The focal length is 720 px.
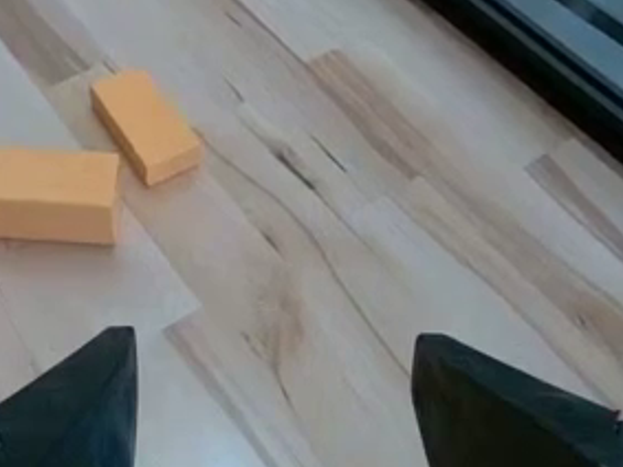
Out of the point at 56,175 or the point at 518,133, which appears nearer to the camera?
the point at 56,175

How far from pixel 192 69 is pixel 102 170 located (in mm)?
107

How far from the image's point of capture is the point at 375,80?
1.310 ft

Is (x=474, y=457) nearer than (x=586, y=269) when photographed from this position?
Yes

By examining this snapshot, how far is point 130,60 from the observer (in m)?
0.379

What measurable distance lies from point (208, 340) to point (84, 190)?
81 millimetres

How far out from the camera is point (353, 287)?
32.2 cm

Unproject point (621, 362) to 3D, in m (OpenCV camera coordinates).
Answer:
(0.130, 0.055, 0.324)

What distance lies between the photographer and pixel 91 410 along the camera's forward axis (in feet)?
0.248

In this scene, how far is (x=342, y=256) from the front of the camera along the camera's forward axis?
330 mm

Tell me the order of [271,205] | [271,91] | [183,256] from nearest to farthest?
[183,256], [271,205], [271,91]

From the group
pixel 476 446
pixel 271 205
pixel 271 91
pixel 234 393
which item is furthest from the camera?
pixel 271 91

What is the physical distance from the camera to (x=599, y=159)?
0.392m

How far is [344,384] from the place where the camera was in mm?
295

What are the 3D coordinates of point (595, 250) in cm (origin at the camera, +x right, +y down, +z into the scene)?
(13.1, 0.8, 35.8)

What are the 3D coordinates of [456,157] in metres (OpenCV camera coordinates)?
(0.071, -0.038, 0.377)

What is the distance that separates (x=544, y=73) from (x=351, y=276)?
0.172m

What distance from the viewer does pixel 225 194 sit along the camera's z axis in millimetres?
339

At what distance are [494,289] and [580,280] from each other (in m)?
0.042

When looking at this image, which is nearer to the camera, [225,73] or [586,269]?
[586,269]

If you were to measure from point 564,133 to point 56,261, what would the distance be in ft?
0.882

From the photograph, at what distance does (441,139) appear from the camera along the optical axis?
1.254ft

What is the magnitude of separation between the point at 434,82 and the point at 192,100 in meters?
0.133
